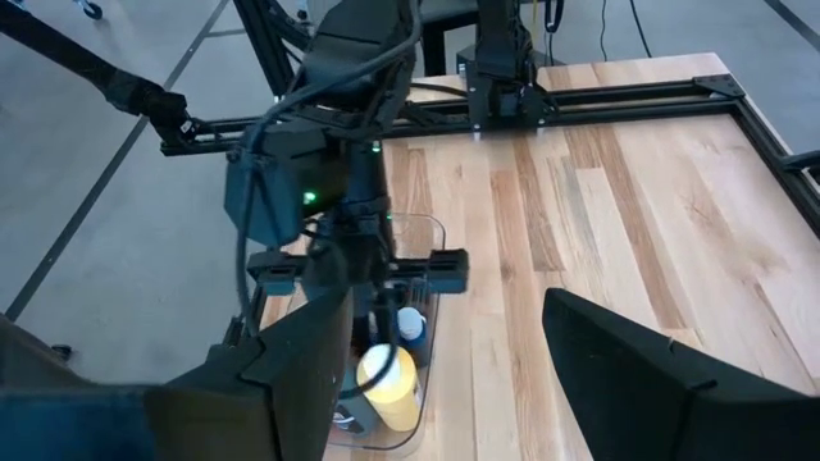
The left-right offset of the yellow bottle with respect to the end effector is 2.5 cm left.
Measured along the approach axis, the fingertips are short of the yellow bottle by 17.9 cm.
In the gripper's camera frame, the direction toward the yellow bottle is down.
